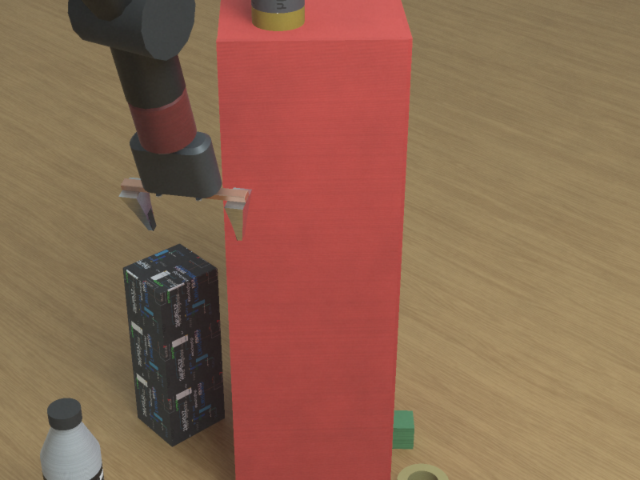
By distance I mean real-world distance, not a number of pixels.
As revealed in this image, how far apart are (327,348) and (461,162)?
0.815 meters

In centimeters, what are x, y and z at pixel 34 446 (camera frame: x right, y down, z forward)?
(-30.9, 22.3, 123.6)

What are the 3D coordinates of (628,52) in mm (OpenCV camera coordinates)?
(596, -362, 2207)

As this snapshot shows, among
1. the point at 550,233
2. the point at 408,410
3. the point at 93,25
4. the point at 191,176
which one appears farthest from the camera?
the point at 550,233

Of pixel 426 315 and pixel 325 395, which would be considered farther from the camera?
pixel 426 315

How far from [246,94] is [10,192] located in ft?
2.944

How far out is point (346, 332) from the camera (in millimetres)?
1047

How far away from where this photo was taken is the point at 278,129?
0.937 meters

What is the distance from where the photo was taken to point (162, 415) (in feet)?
4.023

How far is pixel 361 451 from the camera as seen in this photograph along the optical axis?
3.683ft

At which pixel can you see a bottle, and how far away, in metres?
[70,445], 1.030 metres

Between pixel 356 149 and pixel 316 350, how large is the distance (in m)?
0.209

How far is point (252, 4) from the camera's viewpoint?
92.0cm

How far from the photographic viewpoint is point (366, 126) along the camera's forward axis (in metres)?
0.939

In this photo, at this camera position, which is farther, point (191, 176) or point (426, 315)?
point (426, 315)

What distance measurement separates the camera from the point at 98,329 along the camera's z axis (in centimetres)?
142.1

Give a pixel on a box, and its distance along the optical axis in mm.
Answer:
(175, 342), 1174 mm

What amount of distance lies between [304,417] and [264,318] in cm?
12.3

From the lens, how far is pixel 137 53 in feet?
2.557
